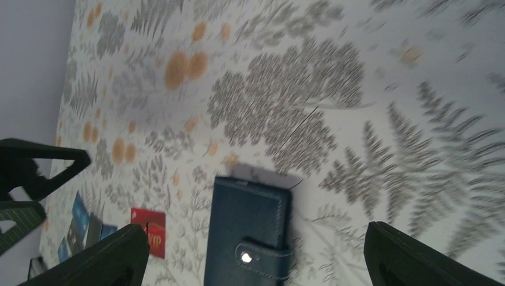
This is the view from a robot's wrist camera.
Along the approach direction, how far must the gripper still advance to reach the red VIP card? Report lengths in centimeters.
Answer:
18 centimetres
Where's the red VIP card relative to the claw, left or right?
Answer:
left
